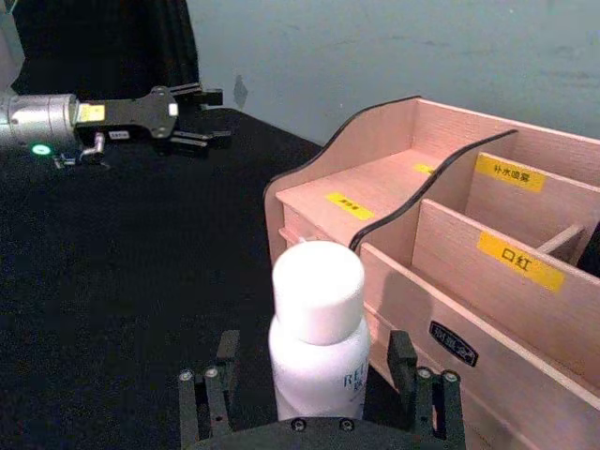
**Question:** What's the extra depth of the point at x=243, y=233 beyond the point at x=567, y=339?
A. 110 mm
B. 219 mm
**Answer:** B. 219 mm

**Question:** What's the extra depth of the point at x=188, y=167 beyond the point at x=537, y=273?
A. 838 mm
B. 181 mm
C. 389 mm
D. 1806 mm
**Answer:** C. 389 mm

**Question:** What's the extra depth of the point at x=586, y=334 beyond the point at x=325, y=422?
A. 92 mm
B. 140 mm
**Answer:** A. 92 mm

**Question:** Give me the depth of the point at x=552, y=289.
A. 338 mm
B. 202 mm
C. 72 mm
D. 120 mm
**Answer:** B. 202 mm

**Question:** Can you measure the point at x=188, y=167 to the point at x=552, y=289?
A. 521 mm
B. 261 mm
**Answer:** A. 521 mm

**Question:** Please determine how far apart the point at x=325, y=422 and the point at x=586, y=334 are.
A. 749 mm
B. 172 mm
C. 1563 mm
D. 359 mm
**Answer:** B. 172 mm

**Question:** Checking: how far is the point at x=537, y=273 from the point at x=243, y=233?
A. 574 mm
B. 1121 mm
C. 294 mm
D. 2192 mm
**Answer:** C. 294 mm

